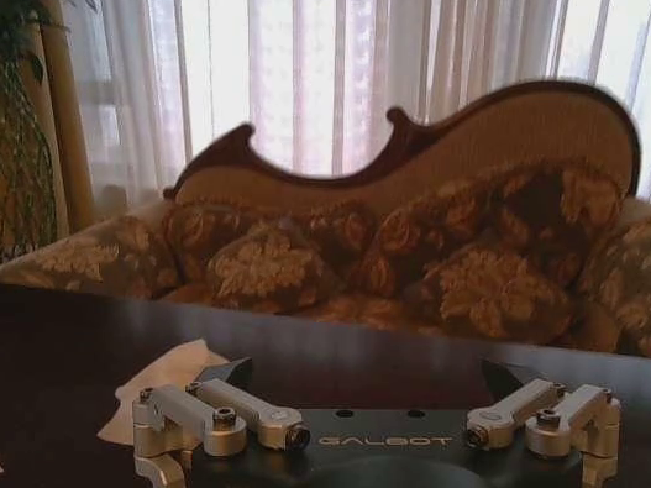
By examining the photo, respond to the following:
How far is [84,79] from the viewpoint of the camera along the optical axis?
2.57 meters

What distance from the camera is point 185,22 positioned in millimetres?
2343

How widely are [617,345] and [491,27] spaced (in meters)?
1.54

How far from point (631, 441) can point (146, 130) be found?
2.61m

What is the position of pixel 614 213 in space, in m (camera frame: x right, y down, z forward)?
(0.830, -0.089, 1.349)

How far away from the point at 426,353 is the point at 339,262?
108.3cm

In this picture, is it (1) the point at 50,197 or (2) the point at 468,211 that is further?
(1) the point at 50,197

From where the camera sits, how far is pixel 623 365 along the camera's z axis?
473mm

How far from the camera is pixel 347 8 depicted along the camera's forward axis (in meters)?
2.17

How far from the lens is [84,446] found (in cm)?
36.9

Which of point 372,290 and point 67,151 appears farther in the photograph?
point 67,151

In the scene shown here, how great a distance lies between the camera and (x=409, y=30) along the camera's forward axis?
2148 mm

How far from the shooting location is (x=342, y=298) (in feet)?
4.87

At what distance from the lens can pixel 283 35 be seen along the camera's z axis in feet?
7.43

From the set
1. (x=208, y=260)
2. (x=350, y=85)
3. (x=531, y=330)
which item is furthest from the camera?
(x=350, y=85)

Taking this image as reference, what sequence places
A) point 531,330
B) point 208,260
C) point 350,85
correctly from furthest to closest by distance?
point 350,85 > point 208,260 > point 531,330

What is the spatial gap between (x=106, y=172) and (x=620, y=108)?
2465 mm

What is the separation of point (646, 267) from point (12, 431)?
1.25m

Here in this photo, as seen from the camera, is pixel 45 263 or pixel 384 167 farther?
pixel 384 167

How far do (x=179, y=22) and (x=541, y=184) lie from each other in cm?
186.2

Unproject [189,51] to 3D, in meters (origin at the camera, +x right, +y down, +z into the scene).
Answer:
(-0.655, -0.933, 2.382)

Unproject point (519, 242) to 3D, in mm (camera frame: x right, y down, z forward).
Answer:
(574, -4, 1405)

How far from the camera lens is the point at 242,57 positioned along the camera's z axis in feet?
7.67
